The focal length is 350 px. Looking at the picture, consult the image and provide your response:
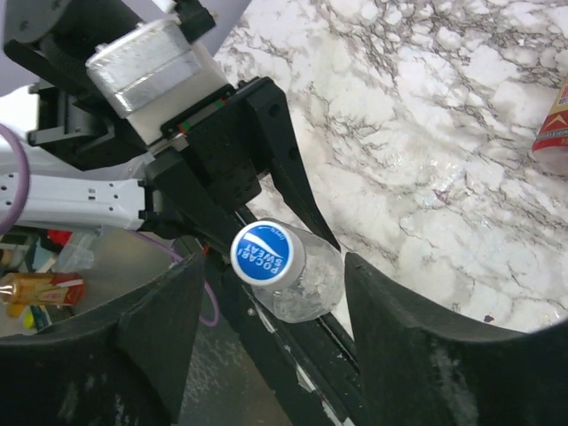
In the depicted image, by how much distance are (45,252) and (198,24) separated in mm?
2493

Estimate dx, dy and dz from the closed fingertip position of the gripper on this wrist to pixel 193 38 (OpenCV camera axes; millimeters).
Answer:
(-35, -97, 2)

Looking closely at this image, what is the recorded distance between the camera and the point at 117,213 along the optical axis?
46.3 cm

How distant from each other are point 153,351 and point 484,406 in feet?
0.258

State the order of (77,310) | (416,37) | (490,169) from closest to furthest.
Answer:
(490,169) → (416,37) → (77,310)

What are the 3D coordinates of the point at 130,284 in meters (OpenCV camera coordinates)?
(-0.325, 0.143, 0.717)

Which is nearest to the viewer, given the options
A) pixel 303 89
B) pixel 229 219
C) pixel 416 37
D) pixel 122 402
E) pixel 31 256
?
pixel 122 402

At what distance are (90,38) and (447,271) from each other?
40.3 cm

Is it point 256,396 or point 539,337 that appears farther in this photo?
point 256,396

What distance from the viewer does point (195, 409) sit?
1.879 ft

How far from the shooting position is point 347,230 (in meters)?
0.483

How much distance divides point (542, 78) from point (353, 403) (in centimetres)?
44.4

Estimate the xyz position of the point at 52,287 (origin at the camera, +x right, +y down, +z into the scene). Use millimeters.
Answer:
(-510, 158, 750)

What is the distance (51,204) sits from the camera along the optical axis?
0.423m

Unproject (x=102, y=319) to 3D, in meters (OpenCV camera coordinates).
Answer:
(-0.043, 0.024, 0.081)

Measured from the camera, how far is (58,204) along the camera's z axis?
1.400ft

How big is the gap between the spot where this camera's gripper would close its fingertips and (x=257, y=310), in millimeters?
412

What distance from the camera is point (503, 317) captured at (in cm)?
36.9

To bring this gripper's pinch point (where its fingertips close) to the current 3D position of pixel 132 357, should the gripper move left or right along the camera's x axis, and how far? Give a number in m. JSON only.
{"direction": "left", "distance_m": 0.030}

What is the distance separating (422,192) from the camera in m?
0.437

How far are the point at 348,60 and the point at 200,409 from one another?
0.605 meters

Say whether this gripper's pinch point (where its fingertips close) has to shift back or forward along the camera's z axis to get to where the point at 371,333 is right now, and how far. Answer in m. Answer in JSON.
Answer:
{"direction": "back", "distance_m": 0.048}

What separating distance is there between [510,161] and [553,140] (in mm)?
71

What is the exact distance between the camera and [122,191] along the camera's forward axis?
0.475 m

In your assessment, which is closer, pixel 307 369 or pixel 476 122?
pixel 476 122

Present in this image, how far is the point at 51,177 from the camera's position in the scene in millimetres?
429
